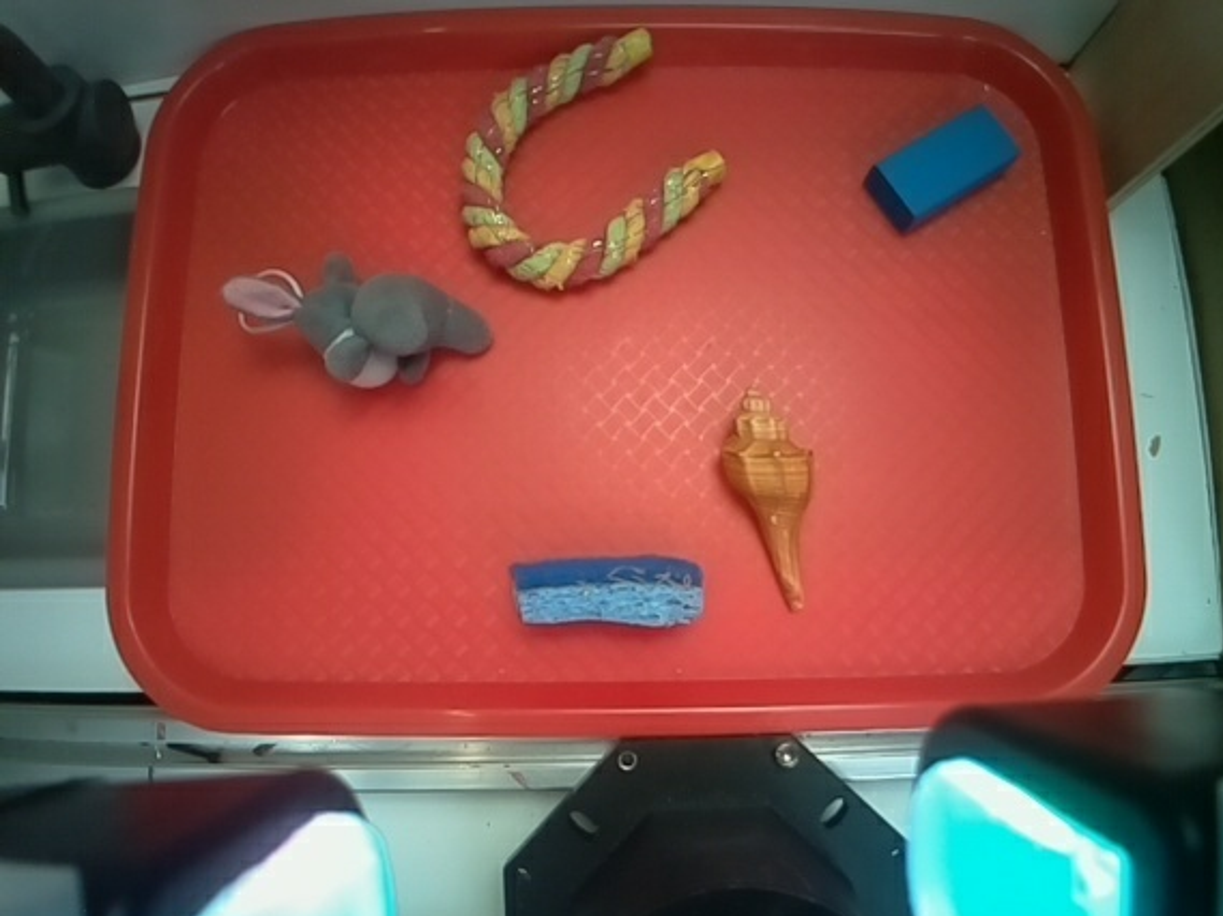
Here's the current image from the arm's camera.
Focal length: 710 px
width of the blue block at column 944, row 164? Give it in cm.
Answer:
Roughly 3.2 centimeters
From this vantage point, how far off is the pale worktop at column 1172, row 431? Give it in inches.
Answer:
Roughly 12.0 inches
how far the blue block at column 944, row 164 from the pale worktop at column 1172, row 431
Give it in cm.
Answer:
Roughly 15.6 centimeters
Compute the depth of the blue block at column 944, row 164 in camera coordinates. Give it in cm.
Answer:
Roughly 29.8 centimeters
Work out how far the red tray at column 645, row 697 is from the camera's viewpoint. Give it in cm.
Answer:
Roughly 27.2 centimeters
